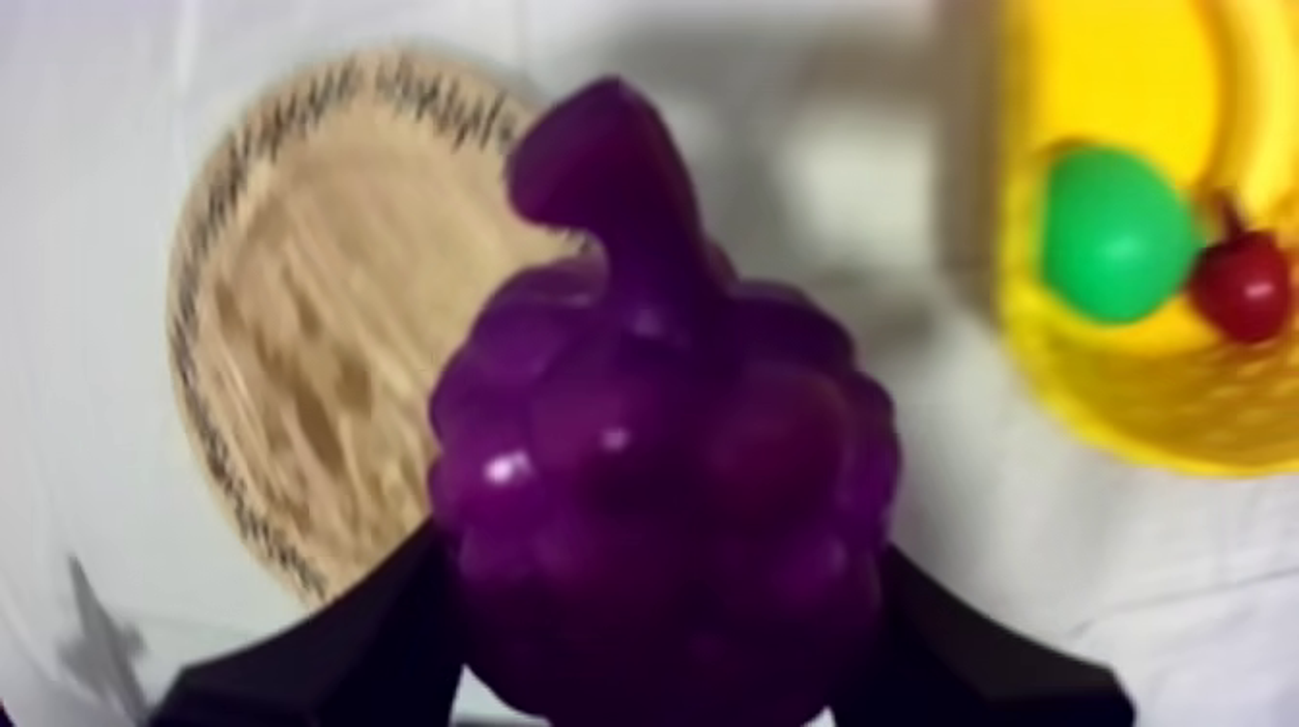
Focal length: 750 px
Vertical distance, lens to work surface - 30.1cm
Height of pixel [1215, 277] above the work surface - 3.0cm
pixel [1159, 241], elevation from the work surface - 5.7cm
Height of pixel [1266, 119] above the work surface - 2.7cm
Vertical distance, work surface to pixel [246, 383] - 0.0cm
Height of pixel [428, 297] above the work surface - 0.0cm
